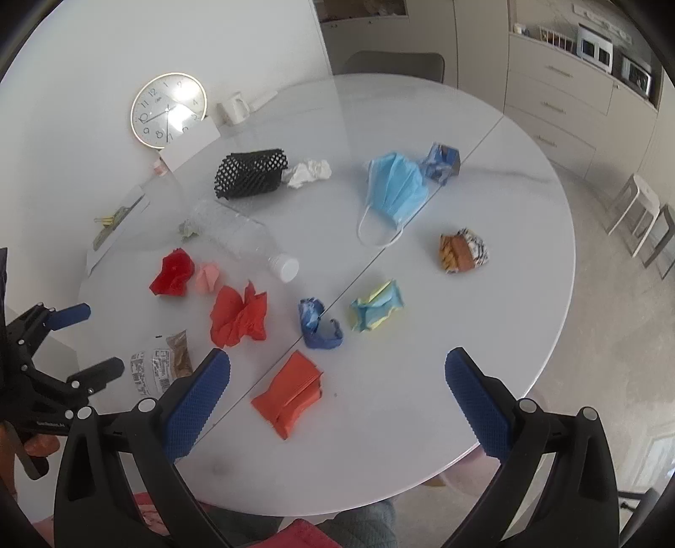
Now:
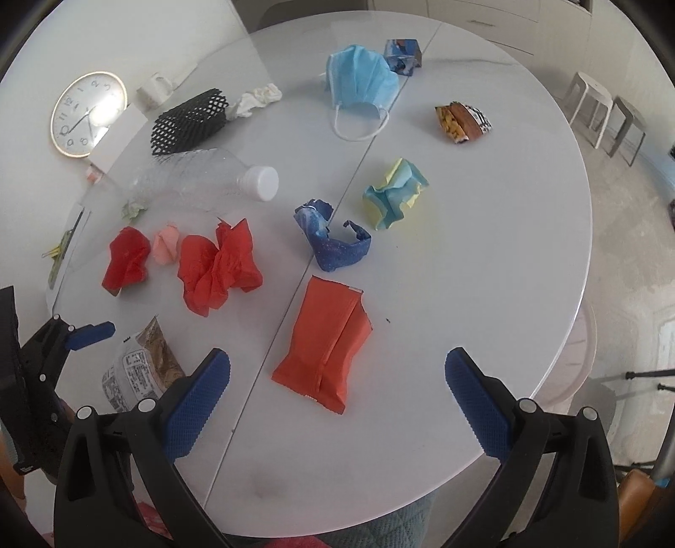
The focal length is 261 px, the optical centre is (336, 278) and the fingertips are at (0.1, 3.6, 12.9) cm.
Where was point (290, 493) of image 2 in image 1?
[235, 477]
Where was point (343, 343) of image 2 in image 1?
[298, 399]
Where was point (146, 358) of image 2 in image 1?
[170, 356]
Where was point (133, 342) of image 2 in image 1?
[163, 341]
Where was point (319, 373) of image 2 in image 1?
[278, 411]
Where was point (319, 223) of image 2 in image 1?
[312, 317]
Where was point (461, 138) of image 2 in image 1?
[452, 269]
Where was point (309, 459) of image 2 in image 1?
[255, 460]
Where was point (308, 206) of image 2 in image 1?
[308, 302]
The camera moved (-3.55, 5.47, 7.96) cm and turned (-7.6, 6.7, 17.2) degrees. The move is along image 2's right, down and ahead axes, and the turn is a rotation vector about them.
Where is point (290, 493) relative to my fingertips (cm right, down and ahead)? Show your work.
Same point in image 1: (235, 477)
Lens distortion: too large to triangulate
Depth by eye: about 14.5 cm
Right of the camera: about -3.5 cm
Down from the camera: about 16.4 cm
From the fingertips = (right, down, depth) - fingertips = (-3.5, 16.4, 14.5) - (0.1, 3.6, 12.9) = (-3.6, 12.8, 1.6) cm
Is that point where the fingertips would close? no
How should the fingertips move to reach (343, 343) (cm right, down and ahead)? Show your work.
Same point in image 1: (298, 399)
Lens distortion: small
Corrected for the turn = (298, 399) rotated by (7.6, -6.7, -17.2) degrees = (301, 371)
Disparity in x = 301 - 343 = -42 px
Pixels from centre = 301 - 336 = -35 px
Depth = (focal length * move right - pixels from centre * move ahead) / disparity = (261 * (-3.55) - (-35) * 7.96) / (-42) = (-926.55 - (-278.6)) / (-42) = -647.95 / (-42) = 15.4 cm
Right of the camera = (x - centre x) * depth / focal length = (343 - 336) * 15.4 / 261 = 0.4 cm
Down from the camera = (y - centre y) * depth / focal length = (343 - 278) * 15.4 / 261 = 3.8 cm
From the fingertips = (right, down, depth) - fingertips = (0.4, 3.8, 15.4) - (0.1, 3.6, 12.9) = (0.3, 0.2, 2.5) cm
Is that point where the fingertips would close? no
